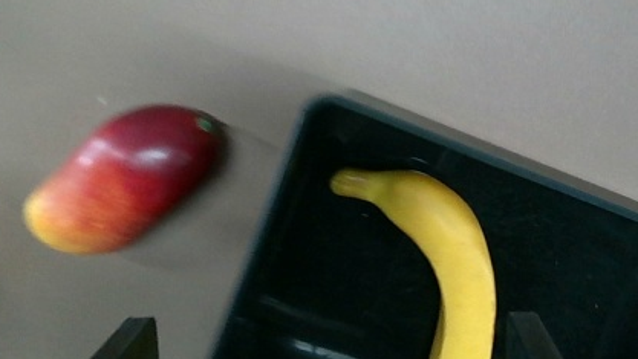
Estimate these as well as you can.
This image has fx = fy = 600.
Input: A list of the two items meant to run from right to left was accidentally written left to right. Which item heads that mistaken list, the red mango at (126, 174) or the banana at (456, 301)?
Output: The red mango.
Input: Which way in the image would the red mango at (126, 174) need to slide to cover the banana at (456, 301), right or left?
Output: Right.
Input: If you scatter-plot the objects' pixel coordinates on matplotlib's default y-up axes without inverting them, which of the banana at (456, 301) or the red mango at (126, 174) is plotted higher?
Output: The banana.
